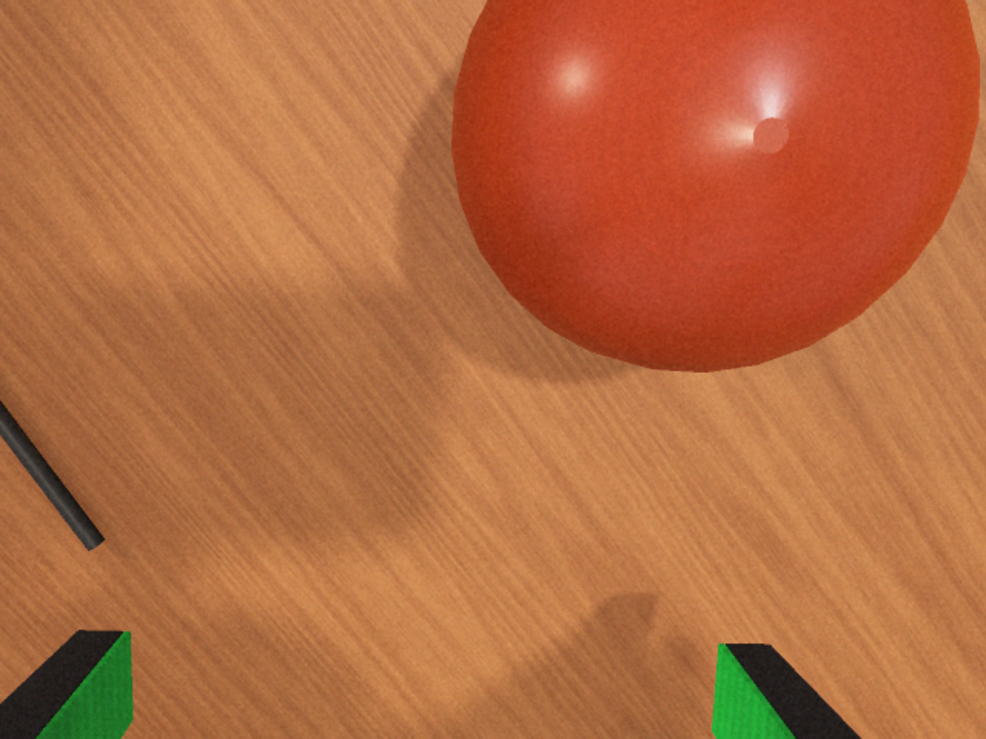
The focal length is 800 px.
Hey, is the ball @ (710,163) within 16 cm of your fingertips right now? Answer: Yes
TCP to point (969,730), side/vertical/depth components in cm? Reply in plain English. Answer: About 10.1 cm right, 2.9 cm down and 3.3 cm forward.
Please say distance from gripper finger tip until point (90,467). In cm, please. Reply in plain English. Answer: 7.4 cm, roughly.
